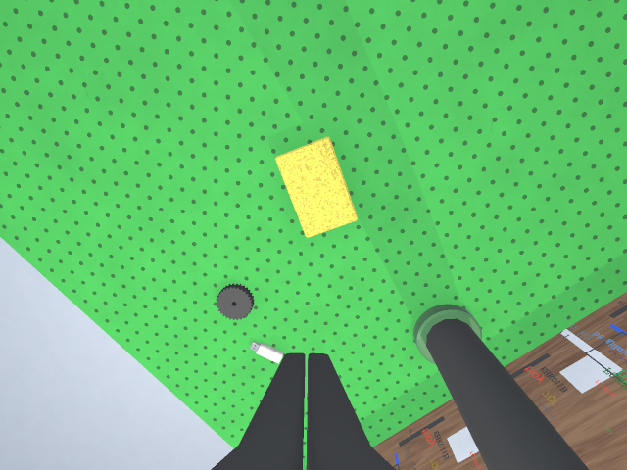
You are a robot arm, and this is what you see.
What's the distance to the surface at (x=221, y=90) from the camera position? Measure in centimeters. Answer in JSON.
Answer: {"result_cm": 38}
What's the distance to the surface at (x=24, y=218) from the camera position? Measure in centimeters. Answer in JSON.
Answer: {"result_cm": 44}
What's the distance to the plug at pixel (x=266, y=352) from the camera position? Measure in centimeters. Answer in JSON.
Answer: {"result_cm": 46}
What's the distance to the sponge at pixel (x=316, y=187) from the camera position? Measure in centimeters. Answer in JSON.
Answer: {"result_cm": 38}
